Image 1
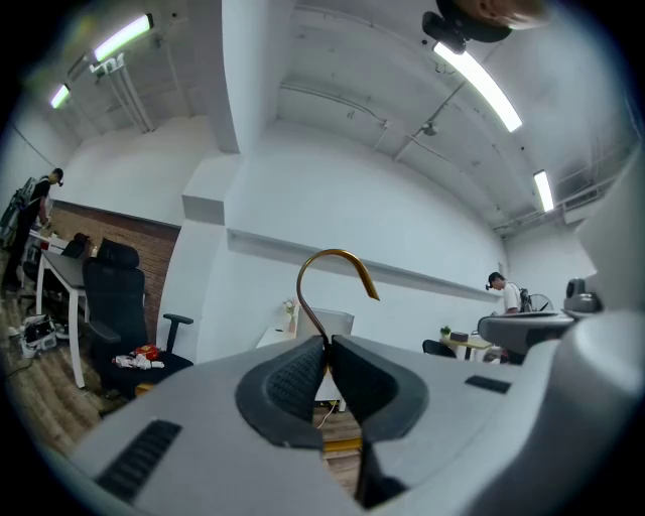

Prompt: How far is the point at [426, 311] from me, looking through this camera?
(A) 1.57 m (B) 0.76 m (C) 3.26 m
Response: A

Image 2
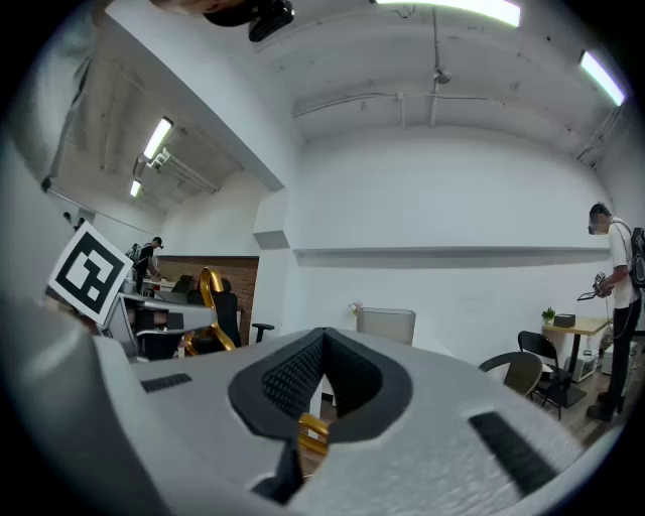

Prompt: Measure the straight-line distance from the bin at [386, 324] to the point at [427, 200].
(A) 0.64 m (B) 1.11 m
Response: B

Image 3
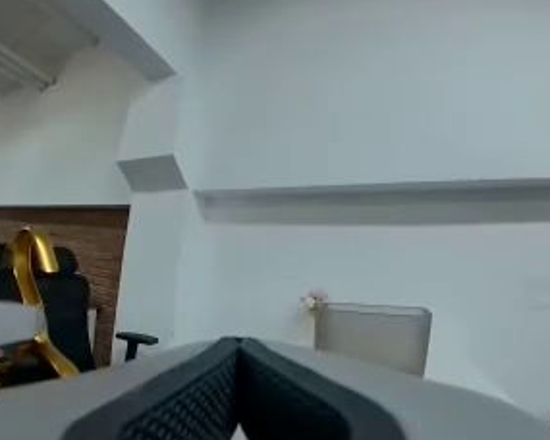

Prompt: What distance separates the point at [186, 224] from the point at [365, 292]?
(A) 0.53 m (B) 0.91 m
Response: B

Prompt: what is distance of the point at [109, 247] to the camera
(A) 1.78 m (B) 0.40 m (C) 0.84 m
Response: A

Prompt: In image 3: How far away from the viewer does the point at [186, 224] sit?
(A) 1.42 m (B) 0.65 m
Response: A

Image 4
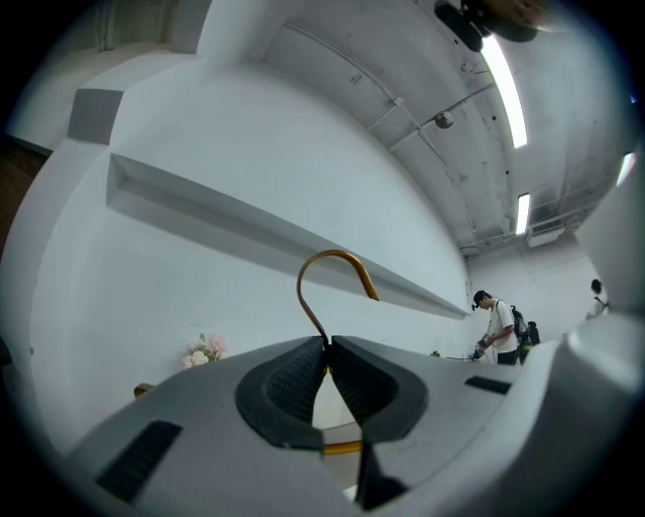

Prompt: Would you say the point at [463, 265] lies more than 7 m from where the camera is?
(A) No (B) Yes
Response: A

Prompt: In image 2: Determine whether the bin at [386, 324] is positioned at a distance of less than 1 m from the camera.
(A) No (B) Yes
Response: B

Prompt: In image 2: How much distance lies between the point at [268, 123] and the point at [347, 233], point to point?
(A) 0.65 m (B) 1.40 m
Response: B

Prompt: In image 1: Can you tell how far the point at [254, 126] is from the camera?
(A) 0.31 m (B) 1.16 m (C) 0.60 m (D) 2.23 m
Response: B

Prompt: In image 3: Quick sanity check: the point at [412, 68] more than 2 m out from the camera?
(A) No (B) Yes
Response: A

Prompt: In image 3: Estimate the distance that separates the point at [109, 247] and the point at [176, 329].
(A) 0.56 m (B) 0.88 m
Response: B

